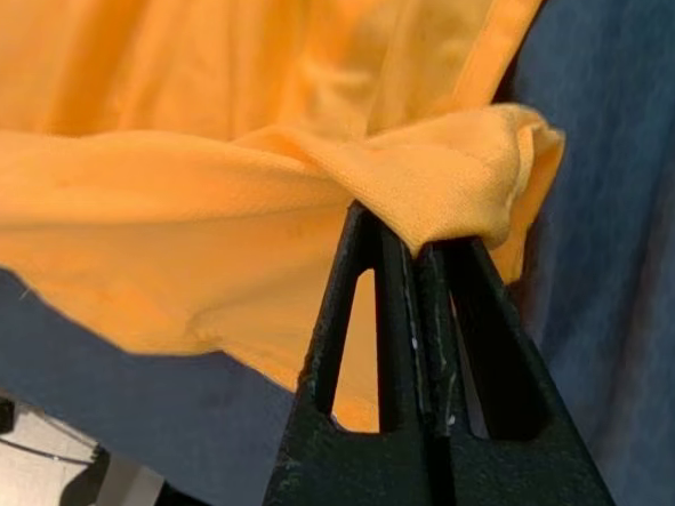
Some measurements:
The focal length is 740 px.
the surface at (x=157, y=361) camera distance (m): 0.277
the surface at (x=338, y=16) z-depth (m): 0.235
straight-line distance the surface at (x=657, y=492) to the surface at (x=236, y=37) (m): 0.187
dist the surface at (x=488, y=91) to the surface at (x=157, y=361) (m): 0.156
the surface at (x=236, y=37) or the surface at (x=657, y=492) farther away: surface at (x=236, y=37)
